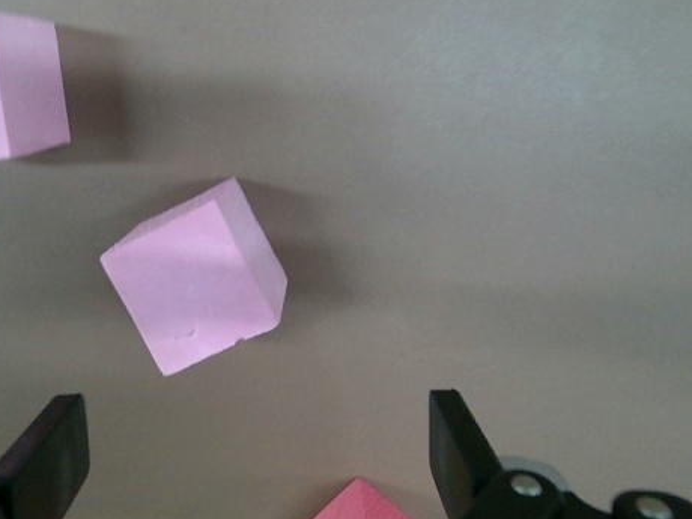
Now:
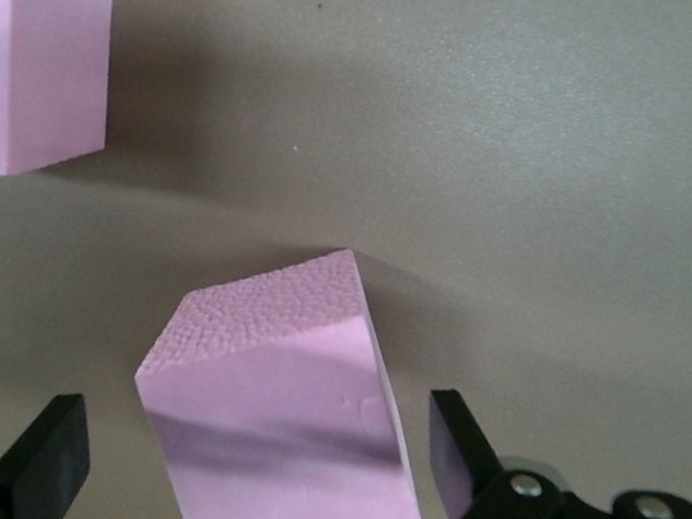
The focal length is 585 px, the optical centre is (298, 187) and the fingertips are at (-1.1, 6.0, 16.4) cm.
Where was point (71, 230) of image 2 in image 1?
[60, 196]
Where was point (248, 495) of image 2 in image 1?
[176, 316]
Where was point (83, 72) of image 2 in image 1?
[47, 96]
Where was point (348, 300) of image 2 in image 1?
[214, 195]
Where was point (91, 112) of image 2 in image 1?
[57, 118]
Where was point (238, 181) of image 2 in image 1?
[157, 147]
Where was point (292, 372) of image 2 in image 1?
[183, 238]
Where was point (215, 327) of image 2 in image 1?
[146, 229]
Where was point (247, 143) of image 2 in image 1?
[158, 122]
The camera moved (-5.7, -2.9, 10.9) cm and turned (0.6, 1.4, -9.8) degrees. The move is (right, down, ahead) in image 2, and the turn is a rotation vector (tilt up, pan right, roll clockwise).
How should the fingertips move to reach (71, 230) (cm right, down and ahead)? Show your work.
In image 1: (60, 196)
Lens distortion: small
With the camera's turn undone = (60, 196) rotated by (-0.6, -1.4, 9.8) degrees = (45, 160)
Parallax in y = 160 - 230 = -70 px
Pixels from centre = 160 - 187 = -27 px
Depth = (focal length * move down - pixels from centre * move ahead) / parallax = (585 * (-2.9) - (-27) * 10.9) / (-70) = (-1696.5 - (-294.3)) / (-70) = -1402.2 / (-70) = 20.0 cm
Right of the camera = (x - centre x) * depth / focal length = (71 - 298) * 20.0 / 585 = -7.8 cm
Down from the camera = (y - centre y) * depth / focal length = (230 - 187) * 20.0 / 585 = 1.5 cm
Offset = (right, down, depth) - fingertips = (-7.8, 1.5, 20.0) - (-1.1, 6.0, 16.4) = (-6.7, -4.5, 3.6) cm
Would closing now pinch that exact spot? no
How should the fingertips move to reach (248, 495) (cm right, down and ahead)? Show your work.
In image 1: (176, 316)
Lens distortion: small
With the camera's turn undone = (176, 316) rotated by (-0.6, -1.4, 9.8) degrees = (140, 299)
Parallax in y = 299 - 495 = -196 px
Pixels from centre = 299 - 187 = 112 px
Depth = (focal length * move down - pixels from centre * move ahead) / parallax = (585 * (-2.9) - 112 * 10.9) / (-196) = (-1696.5 - 1220.8) / (-196) = -2917.3 / (-196) = 14.9 cm
Right of the camera = (x - centre x) * depth / focal length = (248 - 298) * 14.9 / 585 = -1.3 cm
Down from the camera = (y - centre y) * depth / focal length = (495 - 187) * 14.9 / 585 = 7.8 cm
Offset = (right, down, depth) - fingertips = (-1.3, 7.8, 14.9) - (-1.1, 6.0, 16.4) = (-0.2, 1.8, -1.5) cm
Would closing now pinch that exact spot? maybe
